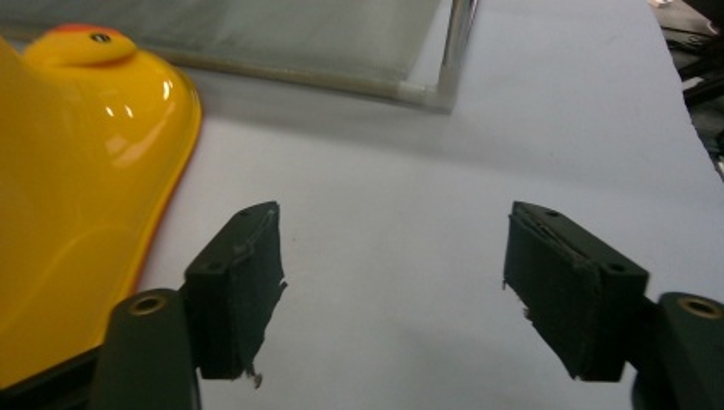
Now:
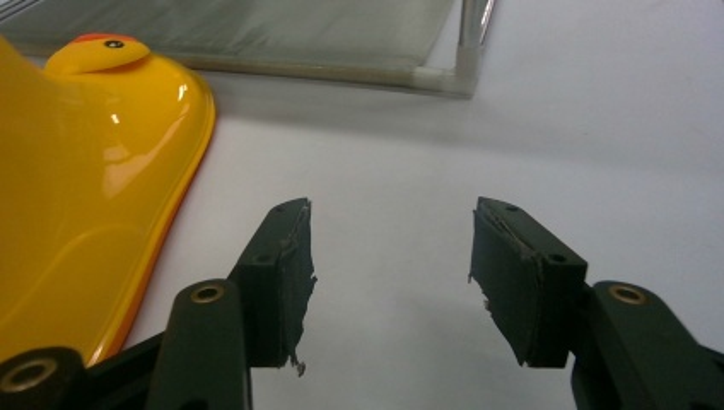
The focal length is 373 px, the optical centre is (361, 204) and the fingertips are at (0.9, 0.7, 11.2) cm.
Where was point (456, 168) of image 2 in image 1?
[439, 180]
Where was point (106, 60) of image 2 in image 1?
[92, 54]
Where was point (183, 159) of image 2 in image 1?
[171, 158]
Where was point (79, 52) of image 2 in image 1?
[63, 43]
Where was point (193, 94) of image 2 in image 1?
[179, 93]
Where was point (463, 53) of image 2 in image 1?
[446, 72]
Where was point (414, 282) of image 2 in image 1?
[397, 292]
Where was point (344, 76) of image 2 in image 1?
[330, 84]
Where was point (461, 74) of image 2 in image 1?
[443, 91]
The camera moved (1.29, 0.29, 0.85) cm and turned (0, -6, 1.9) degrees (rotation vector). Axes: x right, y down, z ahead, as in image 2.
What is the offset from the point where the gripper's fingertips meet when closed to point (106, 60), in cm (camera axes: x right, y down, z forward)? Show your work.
Match in image 1: (92, 54)
Lens distortion: small
Without the rotation = (92, 54) rotated by (0, 6, -1.9) degrees = (143, 72)
Shift in x = 143 - 106 = 37 px
Pixels from centre = 143 - 361 = -218 px
Depth = (focal length · move right - pixels from centre · move ahead) / shift = (373 · 1.29 - (-218) · 0.85) / 37 = (481.17 - (-185.3)) / 37 = 666.47 / 37 = 18.0 cm
Right of the camera = (x - centre x) · depth / focal length = (106 - 361) · 18.0 / 373 = -12.3 cm
Down from the camera = (y - centre y) · depth / focal length = (60 - 204) · 18.0 / 373 = -6.9 cm
From the fingertips = (right, down, depth) - fingertips = (-12.3, -6.9, 18.0) - (0.9, 0.7, 11.2) = (-13.2, -7.6, 6.8) cm
Is that point where the fingertips would close? no
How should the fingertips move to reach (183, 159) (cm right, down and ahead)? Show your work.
Match in image 1: (171, 158)
Lens distortion: small
Without the rotation = (171, 158) rotated by (0, 6, -1.9) degrees = (217, 166)
Shift in x = 217 - 183 = 34 px
Pixels from centre = 217 - 361 = -144 px
Depth = (focal length · move right - pixels from centre · move ahead) / shift = (373 · 1.29 - (-144) · 0.85) / 34 = (481.17 - (-122.4)) / 34 = 603.57 / 34 = 17.8 cm
Right of the camera = (x - centre x) · depth / focal length = (183 - 361) · 17.8 / 373 = -8.5 cm
Down from the camera = (y - centre y) · depth / focal length = (159 - 204) · 17.8 / 373 = -2.1 cm
From the fingertips = (right, down, depth) - fingertips = (-8.5, -2.1, 17.8) - (0.9, 0.7, 11.2) = (-9.4, -2.8, 6.6) cm
Is that point where the fingertips would close? no
